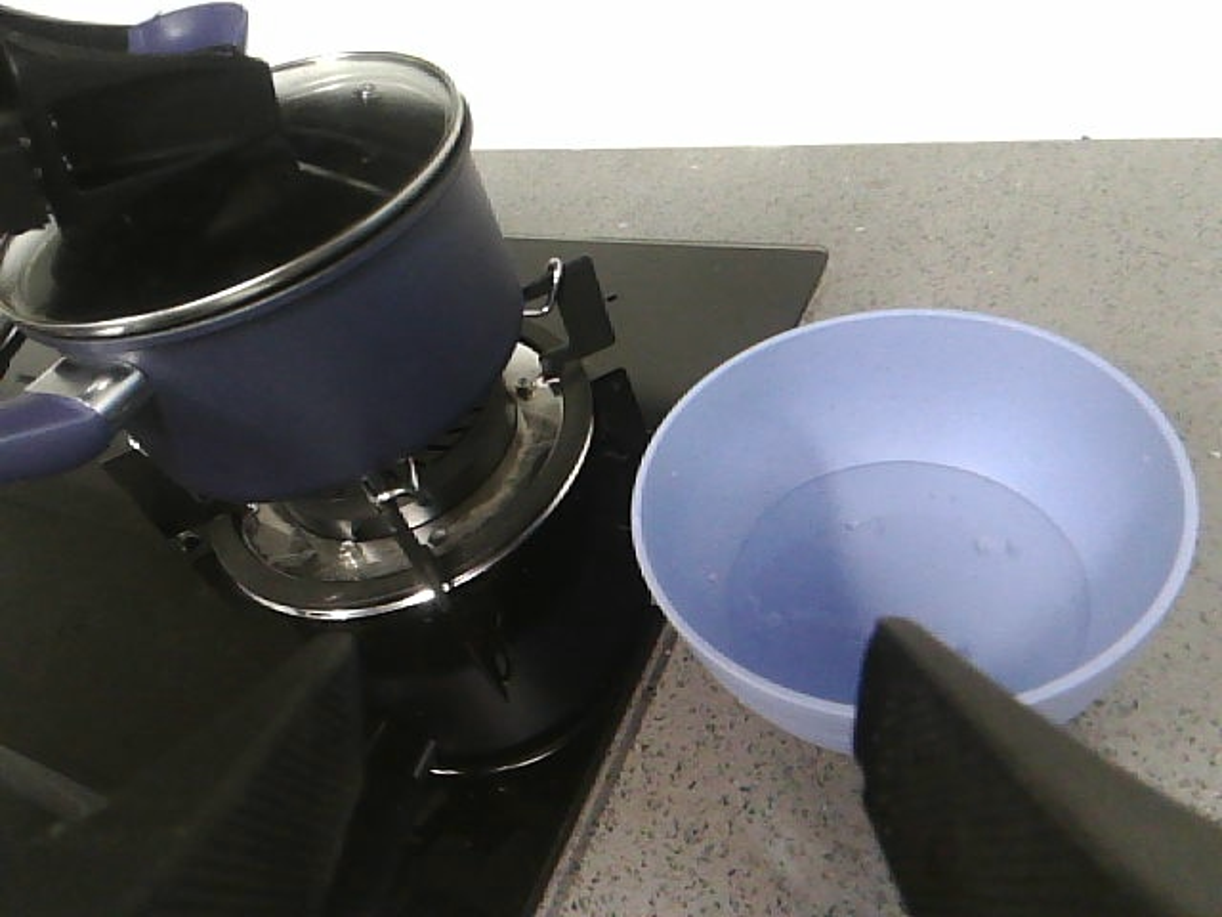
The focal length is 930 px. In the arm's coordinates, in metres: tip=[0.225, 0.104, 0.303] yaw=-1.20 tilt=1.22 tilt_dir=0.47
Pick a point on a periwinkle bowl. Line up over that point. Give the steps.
Periwinkle bowl: pixel (917, 518)
Going straight down, the gripper lands: below the picture
Error right in the picture ~ 0.065 m
Error up in the picture ~ 0.153 m
Picture right, in the arm's axes = (cos(yaw), sin(yaw)) = (cos(-1.20), sin(-1.20)) = (0.362, -0.932)
Picture up, in the arm's axes = (-sin(yaw), cos(yaw)) = (0.932, 0.362)
Move = error right * picture right + error up * picture up = 0.065 * (0.362, -0.932) + 0.153 * (0.932, 0.362) = (0.166, -0.005) m
Goal = tip + move = (0.225, 0.104) + (0.166, -0.005) = (0.391, 0.099) m
Length of the move = sqrt(0.166**2 + (-0.005)**2) = 0.166 m
Already lined up (within 0.02 m)? 0.166 >= 0.02, so no
